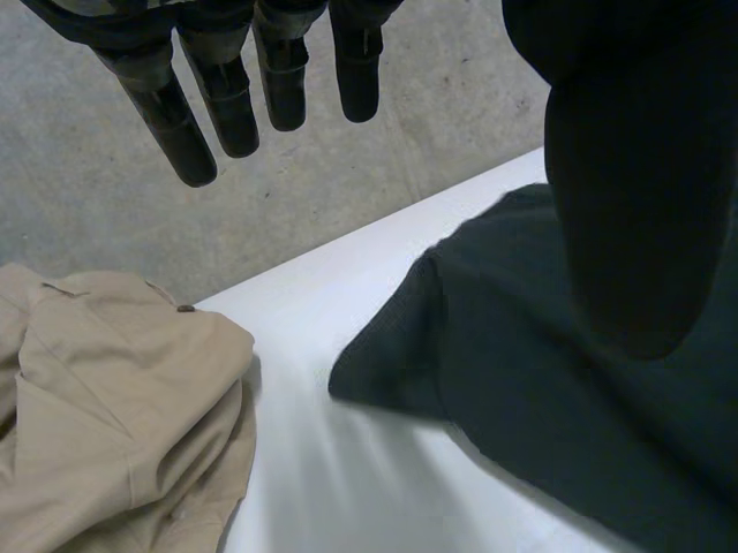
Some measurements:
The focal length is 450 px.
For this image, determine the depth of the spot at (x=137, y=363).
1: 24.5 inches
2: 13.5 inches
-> 2: 13.5 inches
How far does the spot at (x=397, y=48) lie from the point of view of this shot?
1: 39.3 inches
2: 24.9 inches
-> 2: 24.9 inches
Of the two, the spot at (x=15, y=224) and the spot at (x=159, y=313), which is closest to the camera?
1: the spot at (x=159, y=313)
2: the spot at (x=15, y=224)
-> 1: the spot at (x=159, y=313)
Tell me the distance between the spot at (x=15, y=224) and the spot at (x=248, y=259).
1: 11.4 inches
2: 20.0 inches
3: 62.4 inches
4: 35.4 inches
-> 1: 11.4 inches
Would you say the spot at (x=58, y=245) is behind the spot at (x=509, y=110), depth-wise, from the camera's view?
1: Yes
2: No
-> 2: No
